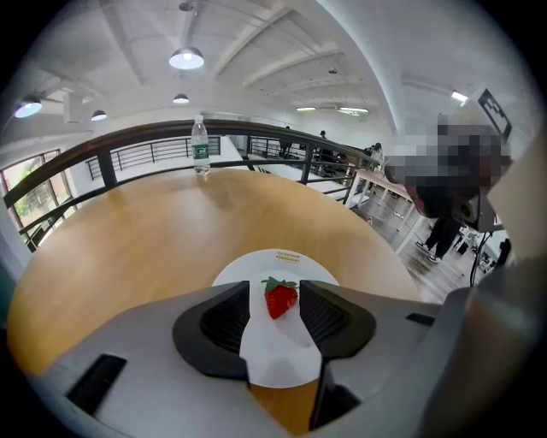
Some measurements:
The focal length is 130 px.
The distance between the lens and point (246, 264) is 15cm.
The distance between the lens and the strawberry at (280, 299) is 12cm.
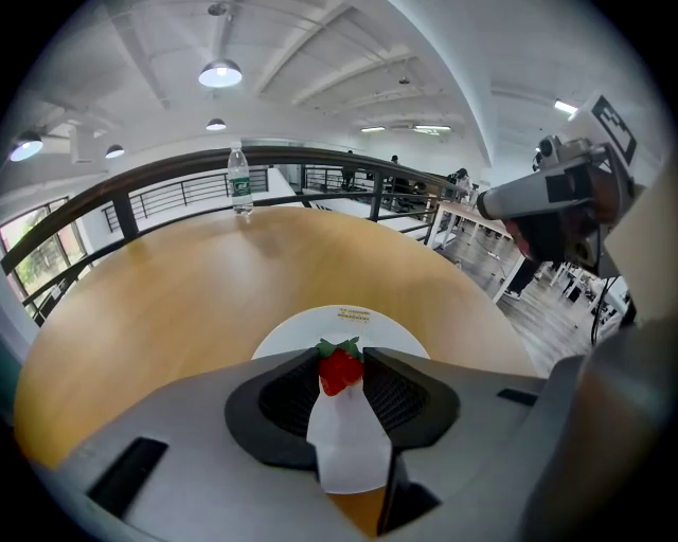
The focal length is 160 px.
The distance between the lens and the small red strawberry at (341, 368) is 10cm.
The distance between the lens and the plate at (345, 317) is 16cm.
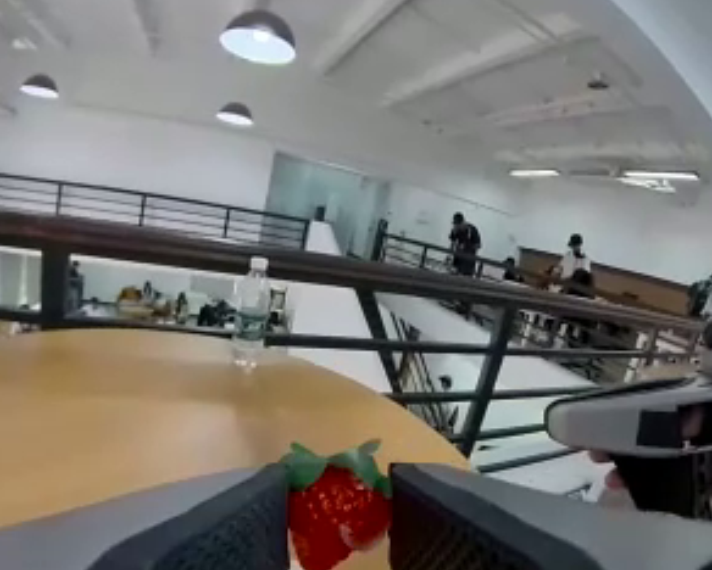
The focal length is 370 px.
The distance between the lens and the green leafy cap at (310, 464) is 10cm.
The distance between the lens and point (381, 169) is 654cm.
